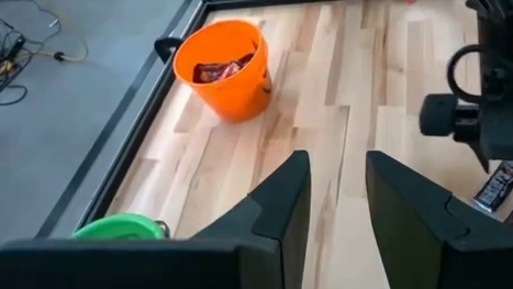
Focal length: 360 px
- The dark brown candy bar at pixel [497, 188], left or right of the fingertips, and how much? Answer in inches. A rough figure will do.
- Right: 9 inches.
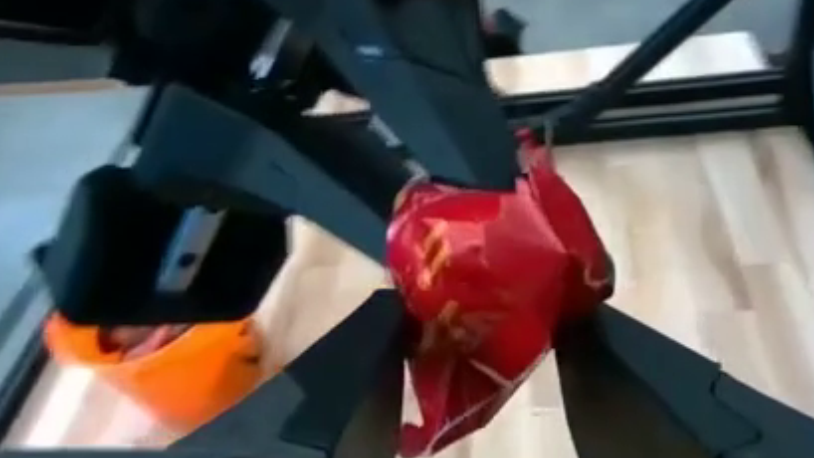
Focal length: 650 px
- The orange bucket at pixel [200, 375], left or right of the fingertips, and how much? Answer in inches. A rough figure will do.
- Left: 7 inches.
